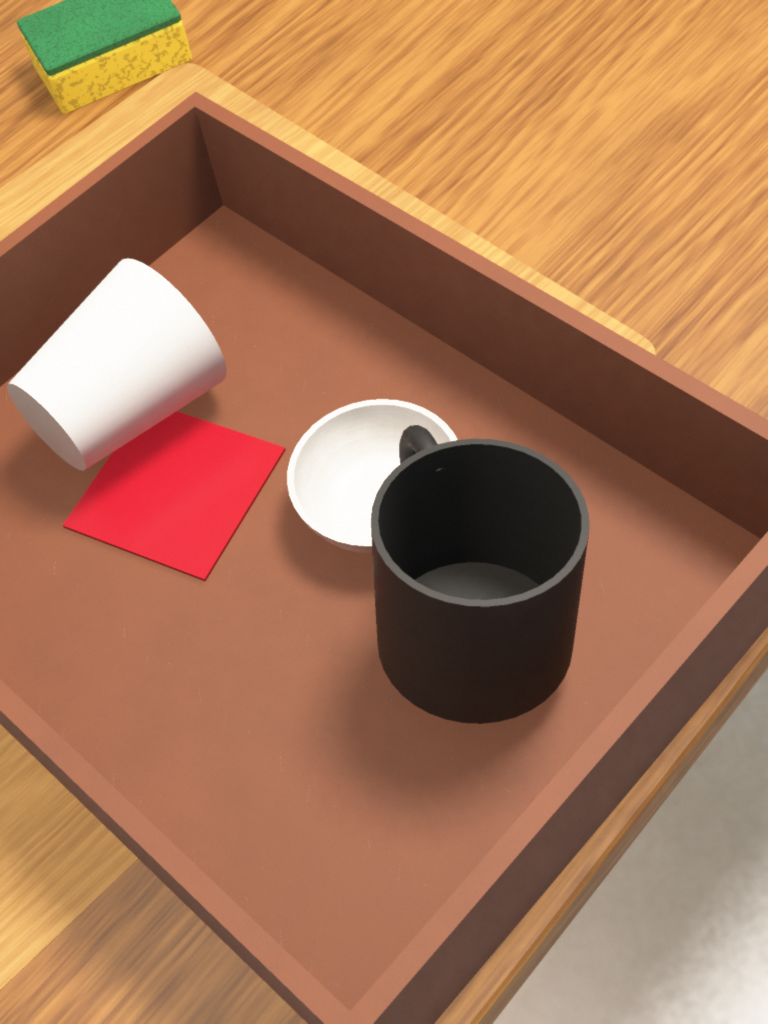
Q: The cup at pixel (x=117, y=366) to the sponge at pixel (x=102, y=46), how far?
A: 28.7 centimetres
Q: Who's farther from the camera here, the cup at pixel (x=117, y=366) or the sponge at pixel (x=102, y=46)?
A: the sponge
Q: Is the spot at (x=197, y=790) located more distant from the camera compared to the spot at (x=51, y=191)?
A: no
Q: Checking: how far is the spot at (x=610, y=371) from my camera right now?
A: 61.4 centimetres
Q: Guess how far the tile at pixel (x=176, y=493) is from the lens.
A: 67.1 centimetres
